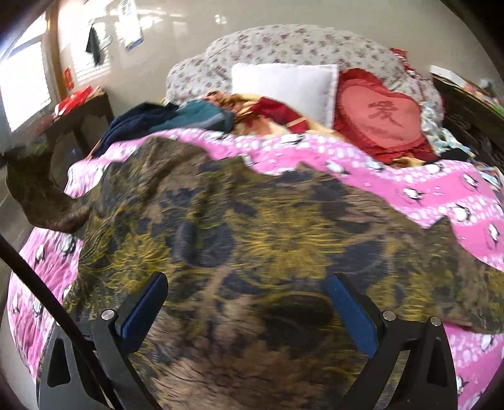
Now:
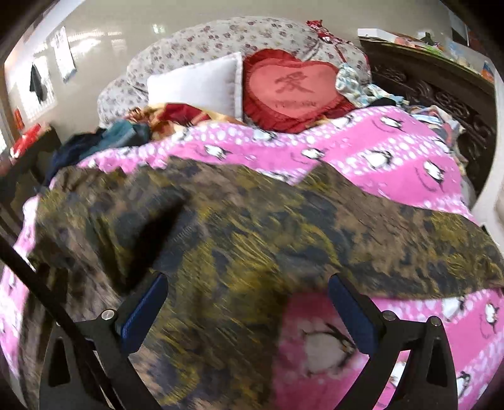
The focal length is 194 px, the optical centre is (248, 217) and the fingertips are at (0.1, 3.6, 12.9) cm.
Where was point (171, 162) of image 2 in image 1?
[303, 169]
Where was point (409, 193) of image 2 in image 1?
[478, 248]
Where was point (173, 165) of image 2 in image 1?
[308, 174]
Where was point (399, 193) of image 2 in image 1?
[472, 247]
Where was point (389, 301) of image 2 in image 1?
[460, 330]
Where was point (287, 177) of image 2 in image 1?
[407, 216]
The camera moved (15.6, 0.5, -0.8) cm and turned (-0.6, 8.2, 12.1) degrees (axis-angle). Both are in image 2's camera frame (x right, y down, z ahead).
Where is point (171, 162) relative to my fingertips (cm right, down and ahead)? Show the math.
Match in image 1: (303, 169)
Lens distortion: too large to triangulate
Depth ≈ 29.2 cm
Right of the camera ≈ -12.7 cm
Down from the camera ≈ -9.1 cm
Offset = (right, down, depth) - fingertips = (-12.7, -9.1, 29.2) - (0.1, 3.6, 12.9) = (-12.8, -12.7, 16.3) cm
Between the fingers? no
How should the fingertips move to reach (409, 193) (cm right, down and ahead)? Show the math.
Match in image 1: (478, 248)
Lens distortion: too large to triangulate
Depth ≈ 21.8 cm
Right of the camera ≈ 24.5 cm
Down from the camera ≈ -3.7 cm
Offset = (right, down, depth) - fingertips = (24.5, -3.7, 21.8) - (0.1, 3.6, 12.9) = (24.4, -7.3, 8.9) cm
Between the fingers? no
